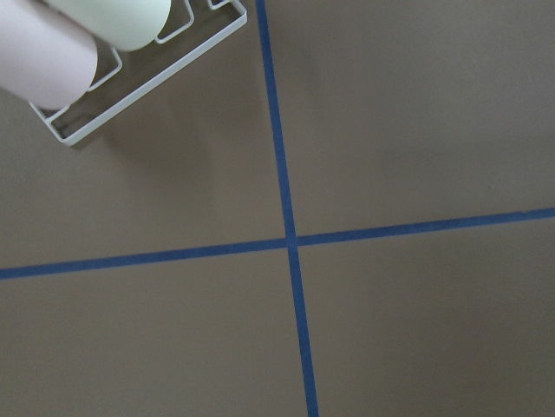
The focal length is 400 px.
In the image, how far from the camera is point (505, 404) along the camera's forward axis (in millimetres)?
374

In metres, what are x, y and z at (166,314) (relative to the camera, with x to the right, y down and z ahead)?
(-0.103, 0.096, 0.375)

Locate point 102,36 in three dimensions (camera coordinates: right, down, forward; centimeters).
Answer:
(-13.7, -13.6, 31.4)

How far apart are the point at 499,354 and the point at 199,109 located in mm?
375

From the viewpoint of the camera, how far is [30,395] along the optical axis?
0.362 meters

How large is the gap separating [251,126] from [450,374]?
0.995 ft

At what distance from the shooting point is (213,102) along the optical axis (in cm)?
40.6

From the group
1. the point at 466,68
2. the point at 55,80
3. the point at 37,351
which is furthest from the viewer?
the point at 466,68

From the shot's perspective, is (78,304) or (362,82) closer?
(78,304)

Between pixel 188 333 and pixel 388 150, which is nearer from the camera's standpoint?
pixel 188 333

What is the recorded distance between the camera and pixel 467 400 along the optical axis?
0.373 meters

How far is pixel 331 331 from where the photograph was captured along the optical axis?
378 millimetres

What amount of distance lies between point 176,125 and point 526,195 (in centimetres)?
35.6

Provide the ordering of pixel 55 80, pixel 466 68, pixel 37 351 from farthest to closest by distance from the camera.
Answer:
pixel 466 68 → pixel 37 351 → pixel 55 80

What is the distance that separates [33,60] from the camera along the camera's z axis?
0.919 ft

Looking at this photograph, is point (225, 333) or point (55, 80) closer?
point (55, 80)

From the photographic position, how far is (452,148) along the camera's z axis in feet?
1.336

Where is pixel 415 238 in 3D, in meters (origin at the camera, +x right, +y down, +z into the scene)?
(0.134, 0.027, 0.393)

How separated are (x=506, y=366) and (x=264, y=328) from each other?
9.05 inches

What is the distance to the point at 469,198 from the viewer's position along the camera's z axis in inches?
15.75

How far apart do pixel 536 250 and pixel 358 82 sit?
242 millimetres

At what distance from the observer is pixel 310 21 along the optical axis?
1.386ft

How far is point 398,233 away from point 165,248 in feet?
0.739
